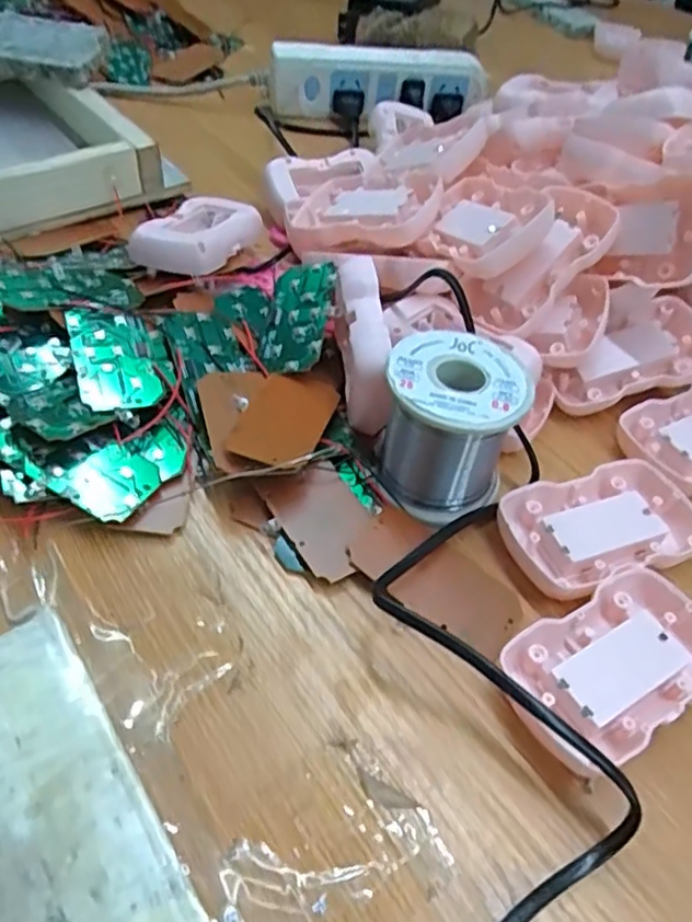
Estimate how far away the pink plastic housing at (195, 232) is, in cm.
41.9
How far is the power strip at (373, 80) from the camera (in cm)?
61.2
